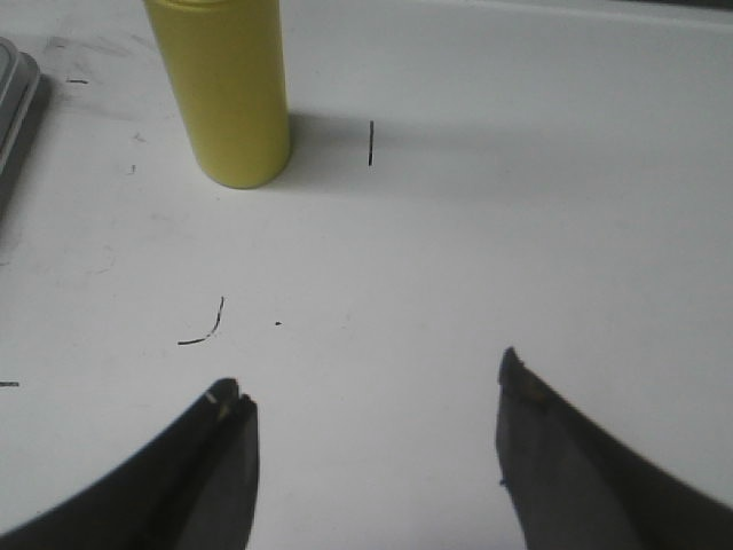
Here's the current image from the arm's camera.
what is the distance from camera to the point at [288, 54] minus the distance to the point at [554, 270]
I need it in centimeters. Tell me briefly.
By about 6.5 cm.
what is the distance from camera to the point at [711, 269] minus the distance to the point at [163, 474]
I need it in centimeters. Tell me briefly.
By about 28.9 cm.
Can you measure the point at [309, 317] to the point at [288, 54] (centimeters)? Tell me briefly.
I'd say 21.0 cm.
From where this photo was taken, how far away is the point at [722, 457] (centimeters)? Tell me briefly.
The depth is 31.3 cm.
